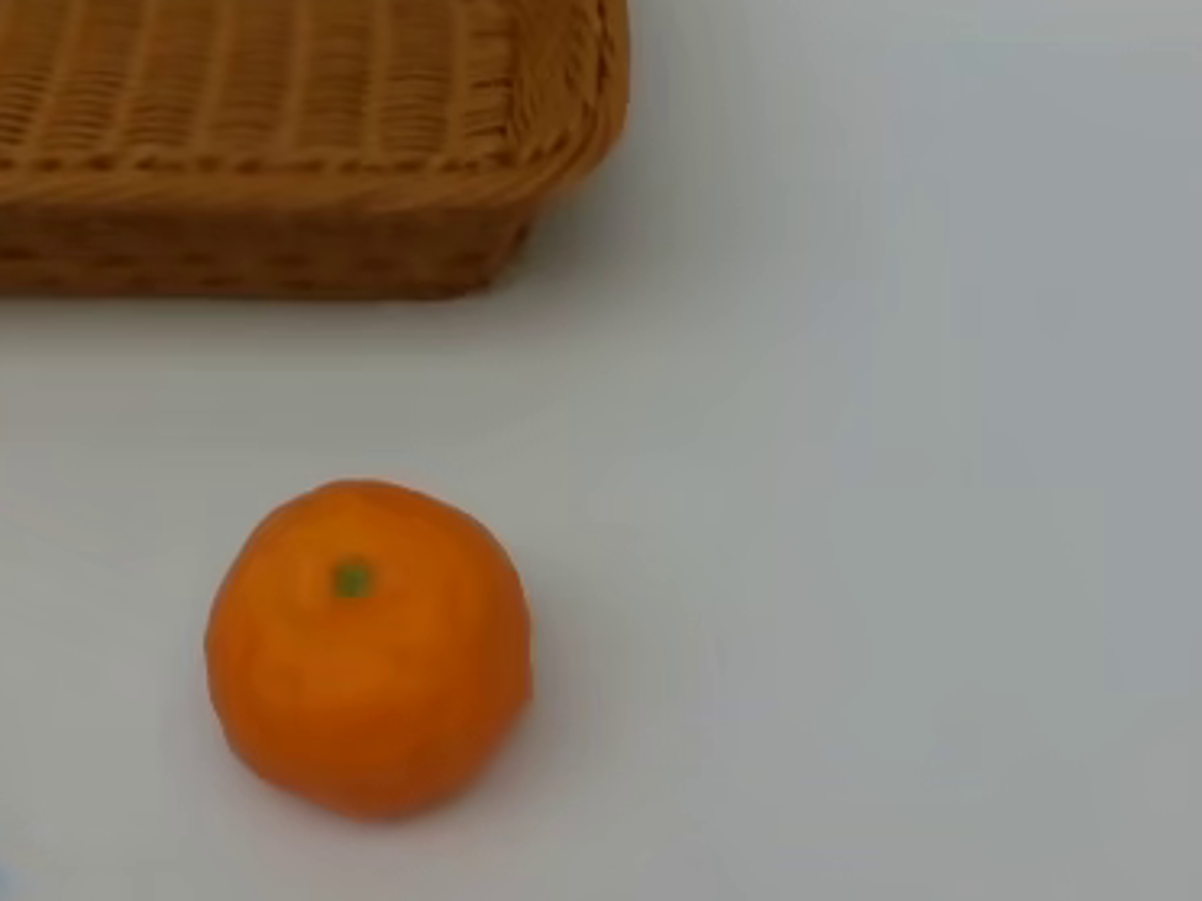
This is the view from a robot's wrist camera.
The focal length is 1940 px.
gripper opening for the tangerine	0.070m
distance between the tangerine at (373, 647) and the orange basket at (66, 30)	0.316m
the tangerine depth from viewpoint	0.404m
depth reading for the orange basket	0.636m
